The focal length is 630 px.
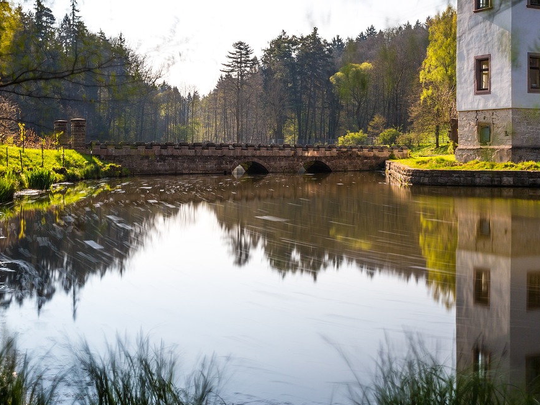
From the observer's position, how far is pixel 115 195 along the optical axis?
22.4 m

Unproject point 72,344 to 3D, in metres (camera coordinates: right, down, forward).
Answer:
(-1.79, 1.29, 5.92)

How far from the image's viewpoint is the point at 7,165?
23031 mm

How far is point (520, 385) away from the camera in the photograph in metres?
4.42

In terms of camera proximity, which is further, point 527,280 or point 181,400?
point 527,280

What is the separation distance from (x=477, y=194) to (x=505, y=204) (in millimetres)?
3508

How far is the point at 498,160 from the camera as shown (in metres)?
26.1

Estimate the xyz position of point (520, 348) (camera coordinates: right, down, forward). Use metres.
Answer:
(2.18, 1.28, 5.43)

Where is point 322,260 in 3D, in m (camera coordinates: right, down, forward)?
(0.82, 0.90, 9.87)

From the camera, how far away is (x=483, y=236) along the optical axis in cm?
1185

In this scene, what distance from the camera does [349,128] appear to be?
79.0 metres

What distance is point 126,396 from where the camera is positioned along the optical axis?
3.68 metres

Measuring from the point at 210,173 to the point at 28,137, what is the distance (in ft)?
41.8

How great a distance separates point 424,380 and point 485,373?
0.35 m

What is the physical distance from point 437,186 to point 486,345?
2001cm

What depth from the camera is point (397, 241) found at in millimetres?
11434

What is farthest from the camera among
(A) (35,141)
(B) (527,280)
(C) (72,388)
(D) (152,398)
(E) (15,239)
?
(A) (35,141)

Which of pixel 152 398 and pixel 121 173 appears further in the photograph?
pixel 121 173

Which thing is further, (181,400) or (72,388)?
(72,388)

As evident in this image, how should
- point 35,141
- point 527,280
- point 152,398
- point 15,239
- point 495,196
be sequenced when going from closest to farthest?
point 152,398
point 527,280
point 15,239
point 495,196
point 35,141

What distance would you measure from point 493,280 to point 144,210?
11276mm

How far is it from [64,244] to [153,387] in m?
8.16

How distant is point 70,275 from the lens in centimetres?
897
